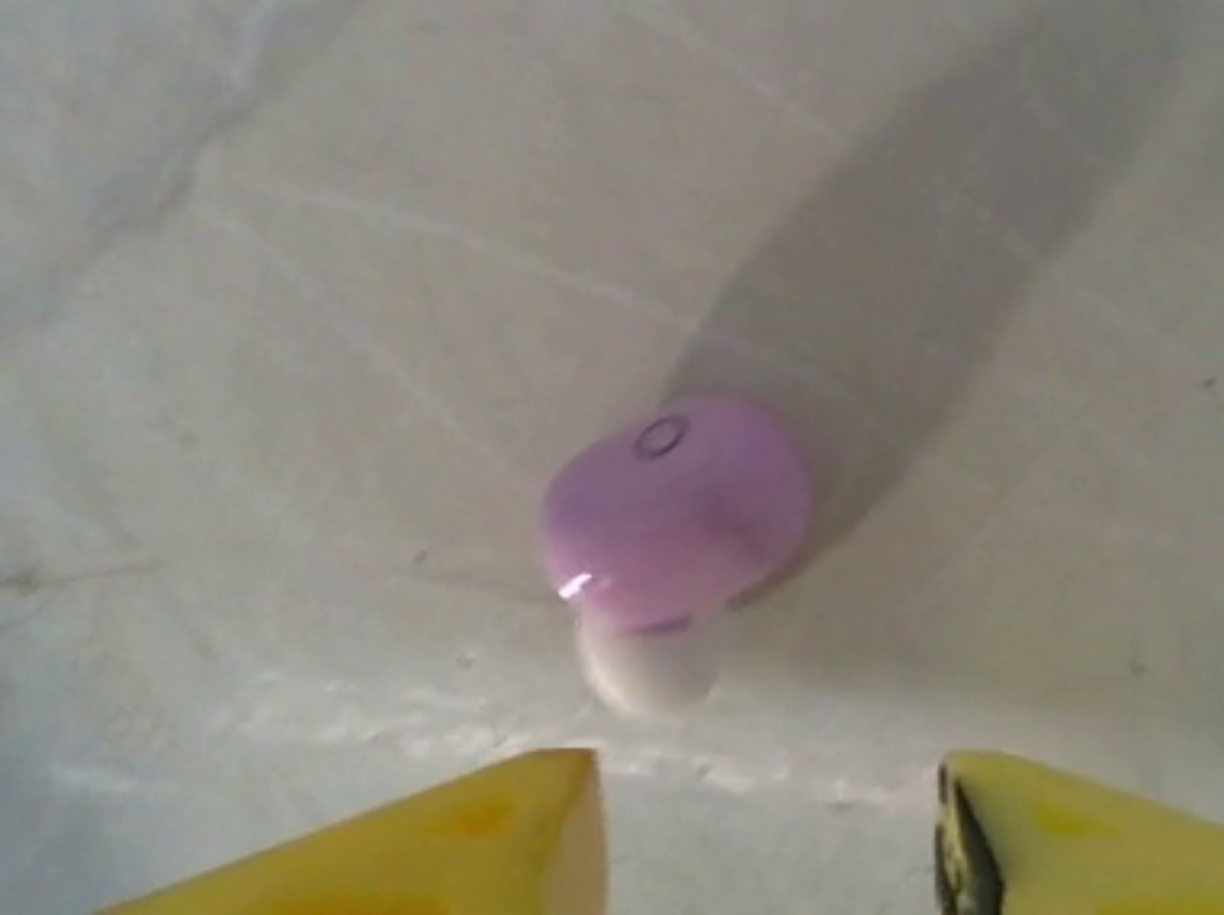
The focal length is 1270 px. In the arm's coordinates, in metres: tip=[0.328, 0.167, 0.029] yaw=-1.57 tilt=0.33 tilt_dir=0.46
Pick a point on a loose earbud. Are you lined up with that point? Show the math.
Loose earbud: at (673, 508)
Going straight down, the gripper lands at: (798, 710)
Error right in the image ≈ -0.010 m
Error up in the image ≈ 0.020 m
Image right, in the arm's axes = (cos(yaw), sin(yaw)) = (cos(-1.57), sin(-1.57)) = (0.001, -1.000)
Image up, in the arm's axes = (-sin(yaw), cos(yaw)) = (1.000, 0.001)
Move = error right · image right + error up · image up = -0.010 · (0.001, -1.000) + 0.020 · (1.000, 0.001) = (0.020, 0.010) m
New position = tip + move = (0.328, 0.167) + (0.020, 0.010) = (0.348, 0.177) m
Length of the move = √(0.020² + 0.010²) = 0.022 m
Lined up (within 0.02 m)? 0.022 ≥ 0.02, so no
